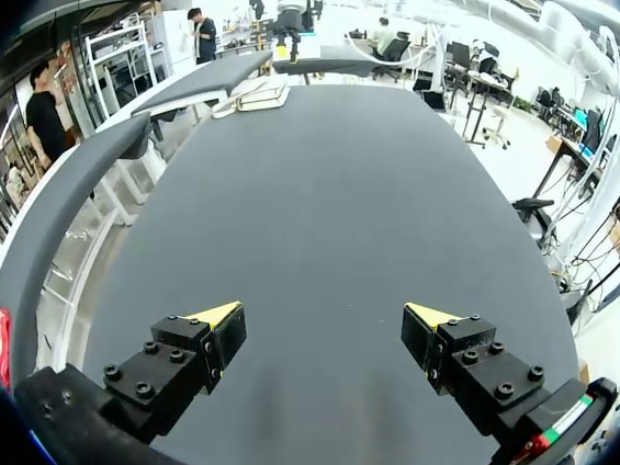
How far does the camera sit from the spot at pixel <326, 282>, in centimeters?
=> 25.5cm
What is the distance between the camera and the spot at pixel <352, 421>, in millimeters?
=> 157mm
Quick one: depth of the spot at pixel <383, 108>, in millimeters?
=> 577mm
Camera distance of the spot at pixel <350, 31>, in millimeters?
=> 3490mm
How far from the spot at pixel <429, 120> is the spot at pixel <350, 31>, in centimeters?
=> 496.5cm
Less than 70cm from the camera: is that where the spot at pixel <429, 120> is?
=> yes
